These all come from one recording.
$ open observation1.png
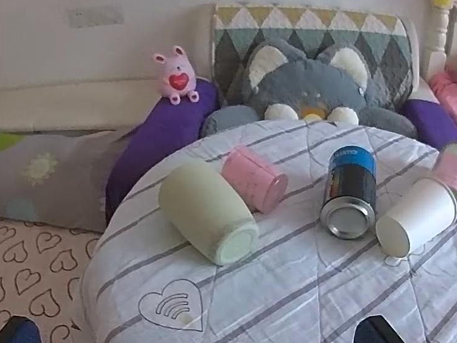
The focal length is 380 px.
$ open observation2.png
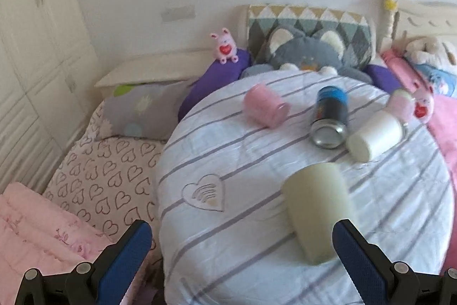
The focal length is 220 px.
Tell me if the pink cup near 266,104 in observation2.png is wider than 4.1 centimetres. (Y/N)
Y
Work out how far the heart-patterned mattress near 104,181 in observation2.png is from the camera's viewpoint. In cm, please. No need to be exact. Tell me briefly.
92 centimetres or so.
